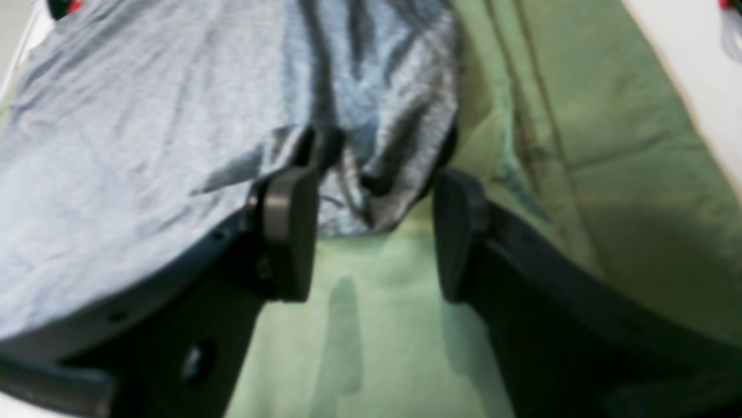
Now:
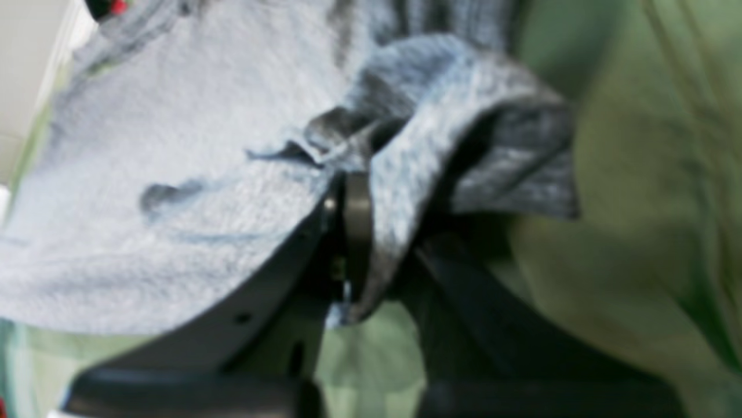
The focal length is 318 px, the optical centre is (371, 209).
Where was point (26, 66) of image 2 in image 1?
out of view
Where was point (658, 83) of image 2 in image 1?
[499, 19]
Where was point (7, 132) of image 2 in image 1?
out of view
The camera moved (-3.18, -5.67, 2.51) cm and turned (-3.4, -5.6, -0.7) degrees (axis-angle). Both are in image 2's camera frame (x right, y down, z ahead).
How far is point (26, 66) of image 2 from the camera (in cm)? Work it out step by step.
Match in image 1: out of view, so can't triangulate
Estimated depth ≈ 56.5 cm
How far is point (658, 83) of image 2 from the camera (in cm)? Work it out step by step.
Match in image 1: (499, 19)
Lens distortion: small
Corrected for the turn = (499, 19) rotated by (3.4, 5.6, 0.7) degrees = (545, -16)
Disparity in x = 545 - 658 = -113 px
Pixels from centre = 545 - 371 = 174 px
Depth = (focal length · move right - pixels from centre · move ahead) / disparity = (318 · (-3.18) - 174 · 2.51) / (-113) = (-1011.24 - 436.74) / (-113) = -1447.98 / (-113) = 12.8 cm
